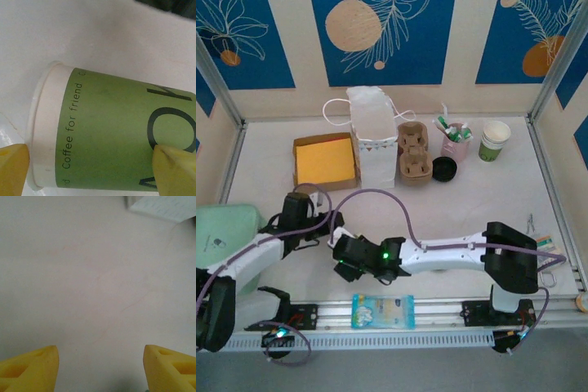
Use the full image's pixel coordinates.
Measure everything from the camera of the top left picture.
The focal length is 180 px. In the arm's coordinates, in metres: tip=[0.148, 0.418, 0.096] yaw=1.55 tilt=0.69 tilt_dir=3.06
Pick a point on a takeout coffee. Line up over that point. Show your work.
Takeout coffee: at (126, 125)
Going straight down, the gripper lands at: (90, 153)
Offset right in the picture ≈ 0.019 m
Offset up in the picture ≈ 0.014 m
Picture right, in the arm's axes = (cos(yaw), sin(yaw)) = (cos(1.55), sin(1.55)) = (0.021, 1.000)
Picture up, in the arm's axes = (-sin(yaw), cos(yaw)) = (-1.000, 0.021)
Move = offset right * picture right + offset up * picture up = 0.019 * (0.021, 1.000) + 0.014 * (-1.000, 0.021) = (-0.014, 0.019) m
Target = tip + move = (0.148, 0.418) + (-0.014, 0.019) = (0.134, 0.437) m
Length of the move = sqrt((-0.014)^2 + 0.019^2) = 0.024 m
Lined up to begin with (within 0.02 m)? 0.024 >= 0.02, so no
